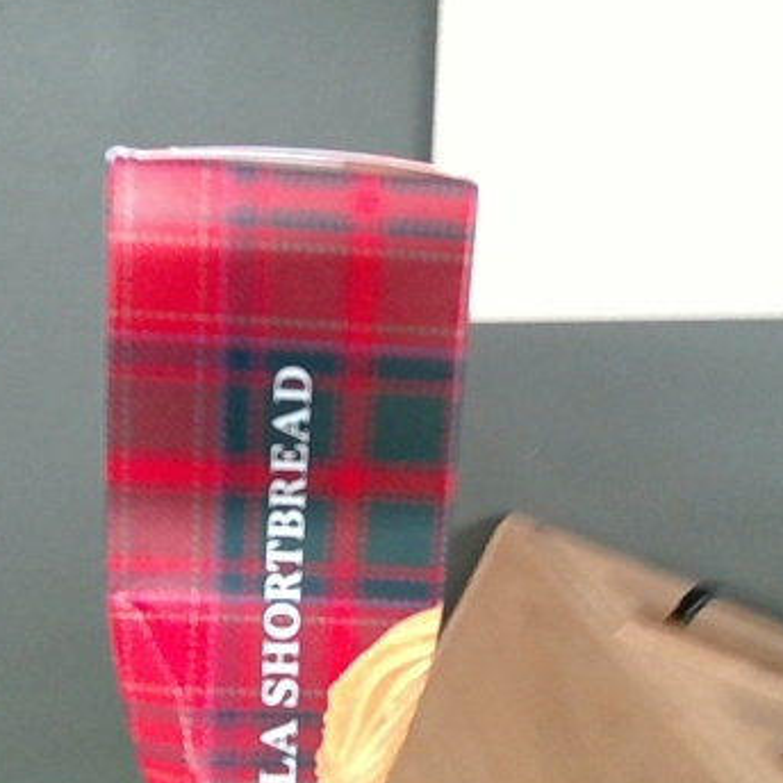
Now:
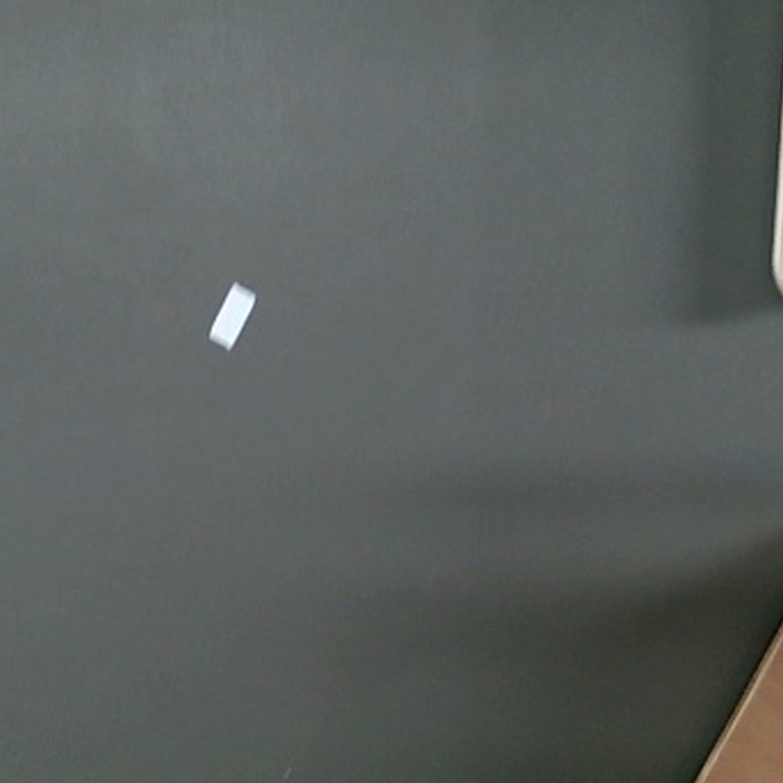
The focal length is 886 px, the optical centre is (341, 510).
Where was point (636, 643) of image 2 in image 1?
hidden
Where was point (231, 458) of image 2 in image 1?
out of view
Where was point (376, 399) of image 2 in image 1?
[21, 393]
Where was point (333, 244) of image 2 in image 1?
out of view
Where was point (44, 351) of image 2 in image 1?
out of view
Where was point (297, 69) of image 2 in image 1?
out of view
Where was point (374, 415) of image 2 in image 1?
[20, 410]
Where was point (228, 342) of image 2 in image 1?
out of view
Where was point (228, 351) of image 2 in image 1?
out of view
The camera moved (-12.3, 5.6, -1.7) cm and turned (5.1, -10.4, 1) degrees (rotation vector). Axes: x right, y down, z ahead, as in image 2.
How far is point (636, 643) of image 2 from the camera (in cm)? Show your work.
In image 1: hidden, so can't triangulate
Estimated depth ≈ 65.5 cm
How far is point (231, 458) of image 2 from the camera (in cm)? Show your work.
In image 1: out of view, so can't triangulate
Estimated depth ≈ 62.0 cm
